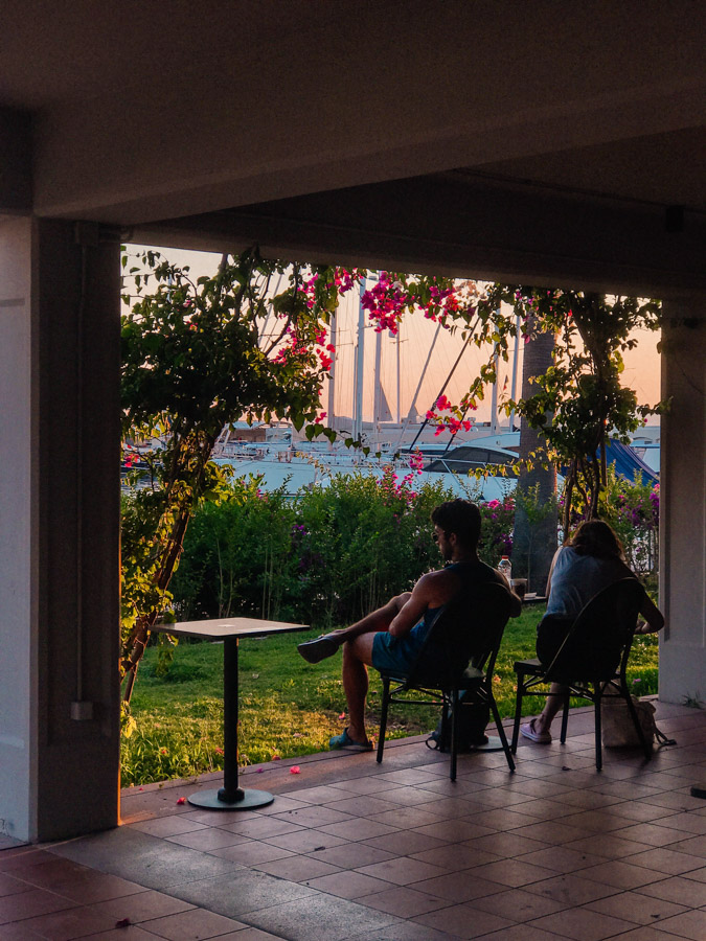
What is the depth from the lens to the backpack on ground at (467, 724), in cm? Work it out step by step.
Edges: (427, 740), (488, 740)
Real size parallel to the image plane ≈ 31.4 cm
Apparent size = 488 − 427 = 61 px
Focal length ≈ 1130 px
Depth = focal length × real size ÷ apparent size = 1130 × 31.4 ÷ 61 = 581.7 cm
